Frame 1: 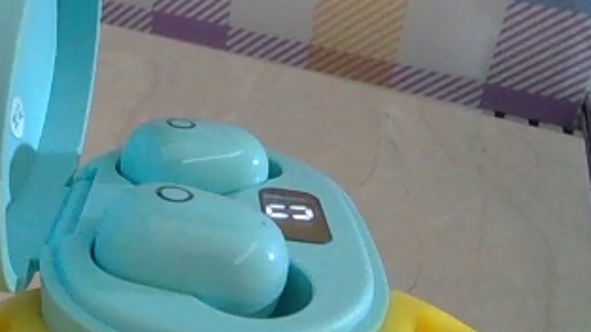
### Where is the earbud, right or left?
left

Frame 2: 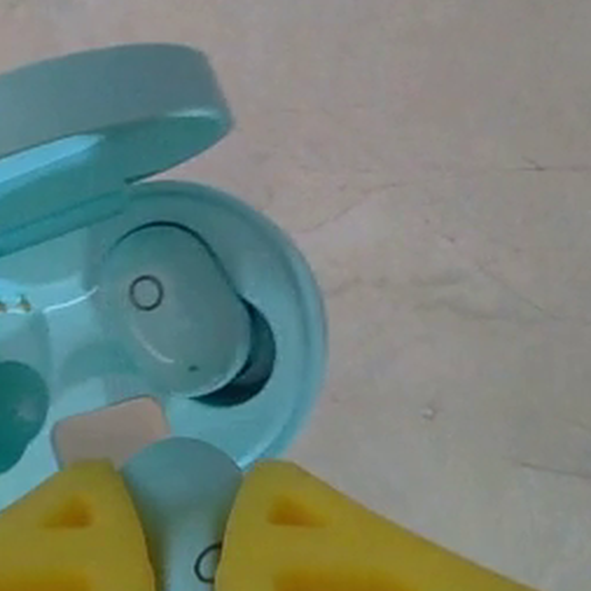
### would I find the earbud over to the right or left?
left

